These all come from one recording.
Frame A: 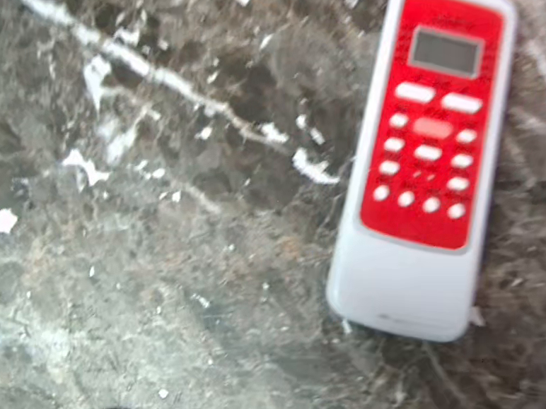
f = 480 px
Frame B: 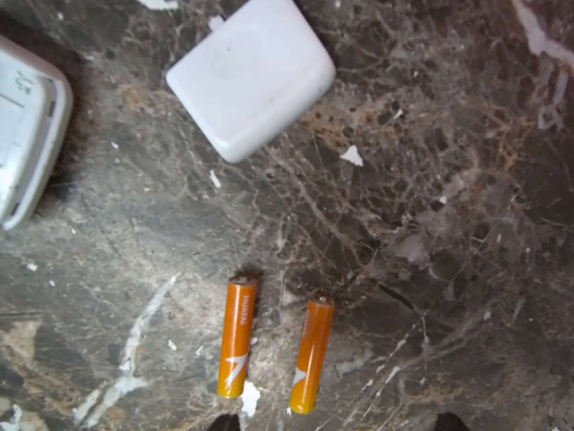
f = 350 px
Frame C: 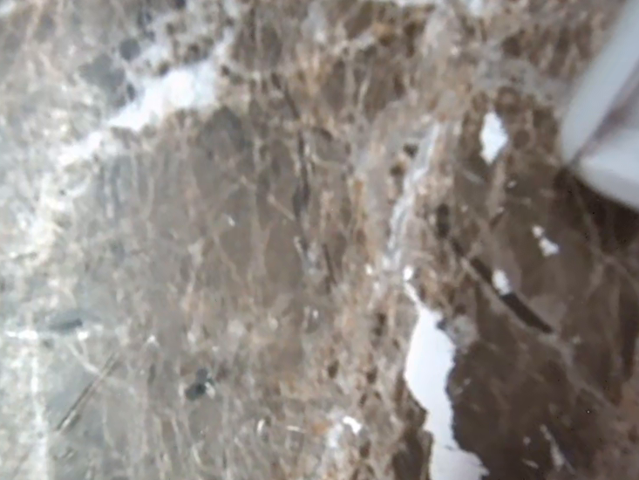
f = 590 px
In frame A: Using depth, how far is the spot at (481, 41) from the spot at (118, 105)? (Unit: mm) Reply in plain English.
Measured in 3D, the distance from the spot at (481, 41) to the spot at (118, 105) is 155 millimeters.
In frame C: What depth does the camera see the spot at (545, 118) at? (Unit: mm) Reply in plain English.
The estimated depth of the spot at (545, 118) from the camera is 108 millimeters.
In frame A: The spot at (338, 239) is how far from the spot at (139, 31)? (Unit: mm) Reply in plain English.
The real-world distance between the spot at (139, 31) and the spot at (338, 239) is approximately 124 millimeters.
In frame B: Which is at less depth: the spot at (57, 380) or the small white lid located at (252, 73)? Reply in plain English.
Of the two, the spot at (57, 380) and the small white lid located at (252, 73), the one nearest the camera is the small white lid located at (252, 73).
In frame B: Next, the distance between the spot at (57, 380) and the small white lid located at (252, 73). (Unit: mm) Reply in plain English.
Straight-line distance, the spot at (57, 380) to the small white lid located at (252, 73): 132 millimeters.
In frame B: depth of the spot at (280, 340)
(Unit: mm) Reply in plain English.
The depth at the spot at (280, 340) is 139 millimeters.
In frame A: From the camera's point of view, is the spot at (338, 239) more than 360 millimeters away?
No
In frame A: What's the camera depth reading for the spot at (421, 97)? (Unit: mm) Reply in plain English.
The range from the camera to the spot at (421, 97) is 178 millimeters.
